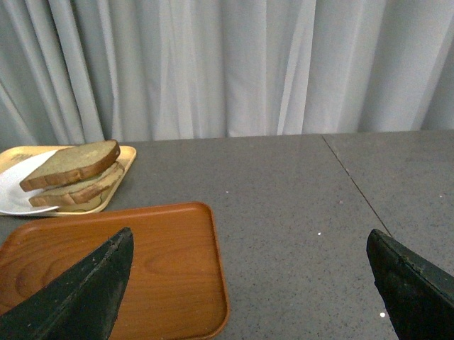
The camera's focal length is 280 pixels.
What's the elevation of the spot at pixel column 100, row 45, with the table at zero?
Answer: 22.0 centimeters
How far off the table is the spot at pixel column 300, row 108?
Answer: 7.6 centimeters
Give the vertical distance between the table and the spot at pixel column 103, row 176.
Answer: 5.6 centimeters
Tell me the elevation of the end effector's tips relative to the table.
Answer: 23.8 centimeters
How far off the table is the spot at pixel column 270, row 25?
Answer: 25.2 centimeters
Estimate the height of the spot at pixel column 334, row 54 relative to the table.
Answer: 19.7 centimeters
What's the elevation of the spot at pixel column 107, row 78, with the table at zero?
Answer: 15.1 centimeters
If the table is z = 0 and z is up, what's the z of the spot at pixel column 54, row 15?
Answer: 27.6 centimeters
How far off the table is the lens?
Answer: 31.2 centimeters
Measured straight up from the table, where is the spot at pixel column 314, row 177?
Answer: 0.0 centimeters
